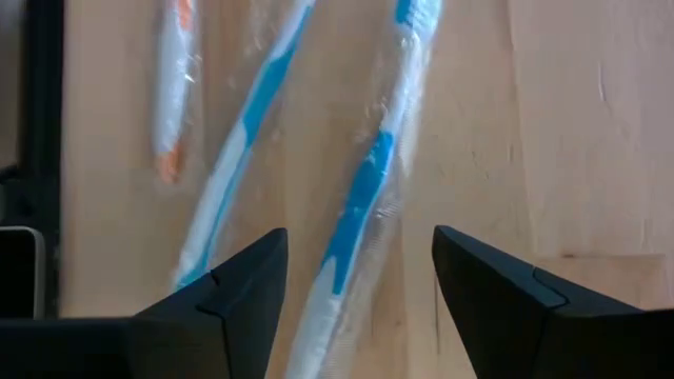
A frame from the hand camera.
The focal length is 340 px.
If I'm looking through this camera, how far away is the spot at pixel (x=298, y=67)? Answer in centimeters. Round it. Relative to the camera, the spot at pixel (x=298, y=67) sits at a depth of 13 centimeters.
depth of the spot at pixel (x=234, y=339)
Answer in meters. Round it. The distance between the lens and the spot at pixel (x=234, y=339) is 0.06 meters.
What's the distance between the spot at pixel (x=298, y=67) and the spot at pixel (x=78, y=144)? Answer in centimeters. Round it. From the spot at pixel (x=298, y=67) to the spot at pixel (x=78, y=144) it is 10 centimeters.
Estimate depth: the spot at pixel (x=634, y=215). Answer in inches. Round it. The camera is separated from the spot at pixel (x=634, y=215) by 5 inches.
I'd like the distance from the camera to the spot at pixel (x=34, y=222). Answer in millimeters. From the viewpoint of this photo, the spot at pixel (x=34, y=222) is 133 millimeters away.
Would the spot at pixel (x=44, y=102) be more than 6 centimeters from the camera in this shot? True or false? True.
